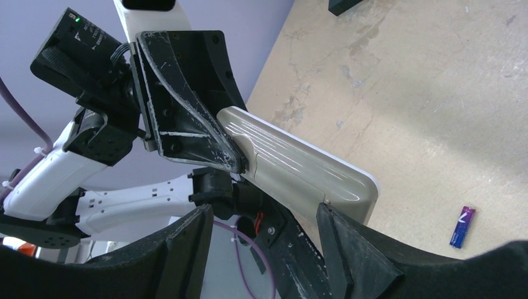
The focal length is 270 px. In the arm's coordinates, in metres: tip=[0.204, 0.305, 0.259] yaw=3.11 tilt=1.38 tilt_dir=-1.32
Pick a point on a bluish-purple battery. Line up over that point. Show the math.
Bluish-purple battery: pixel (468, 212)
Where the gripper would land: (303, 207)
Offset right in the image ≈ 0.020 m
Offset up in the image ≈ 0.019 m
Image right, in the arm's axes = (cos(yaw), sin(yaw)) = (cos(3.11), sin(3.11)) = (-1.000, 0.032)
Image up, in the arm's axes = (-sin(yaw), cos(yaw)) = (-0.032, -1.000)
Move = offset right × image right + offset up × image up = 0.020 × (-1.000, 0.032) + 0.019 × (-0.032, -1.000) = (-0.021, -0.018) m
Target = tip + move = (0.204, 0.305) + (-0.021, -0.018) = (0.183, 0.287) m
Distance to move = √((-0.021)² + (-0.018)²) = 0.028 m
Lined up already (within 0.02 m)? 0.028 ≥ 0.02, so no
